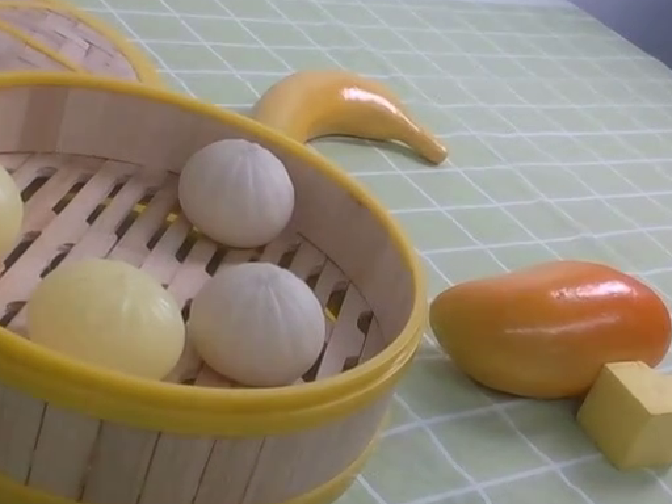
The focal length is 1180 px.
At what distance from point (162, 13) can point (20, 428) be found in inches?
20.21

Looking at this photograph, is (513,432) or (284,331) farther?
(513,432)

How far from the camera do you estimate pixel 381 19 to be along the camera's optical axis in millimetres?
993

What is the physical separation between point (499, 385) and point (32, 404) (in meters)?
0.243

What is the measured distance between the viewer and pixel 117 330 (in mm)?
403

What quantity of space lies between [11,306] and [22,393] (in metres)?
0.085

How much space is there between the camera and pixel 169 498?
386 millimetres

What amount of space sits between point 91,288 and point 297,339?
78mm

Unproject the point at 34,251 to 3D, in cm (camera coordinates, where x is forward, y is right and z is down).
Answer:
(47.7, -12.2, 0.0)

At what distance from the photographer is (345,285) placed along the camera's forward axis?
0.528 metres

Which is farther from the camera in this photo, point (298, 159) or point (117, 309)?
point (298, 159)

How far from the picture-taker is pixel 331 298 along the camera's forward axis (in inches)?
20.64

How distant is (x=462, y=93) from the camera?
900 mm

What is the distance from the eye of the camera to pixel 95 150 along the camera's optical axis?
547mm

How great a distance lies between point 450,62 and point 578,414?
464 mm

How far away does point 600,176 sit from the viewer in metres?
0.851

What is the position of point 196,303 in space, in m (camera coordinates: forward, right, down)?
(0.446, -0.053, 0.020)

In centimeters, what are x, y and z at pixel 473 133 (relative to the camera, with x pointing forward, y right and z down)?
(83.9, 9.5, -8.2)

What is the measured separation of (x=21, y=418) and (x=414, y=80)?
571 mm

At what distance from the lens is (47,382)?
360 millimetres

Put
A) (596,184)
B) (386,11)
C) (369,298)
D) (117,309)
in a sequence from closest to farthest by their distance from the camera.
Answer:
(117,309) → (369,298) → (596,184) → (386,11)

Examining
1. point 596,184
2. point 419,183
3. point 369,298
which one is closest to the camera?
point 369,298
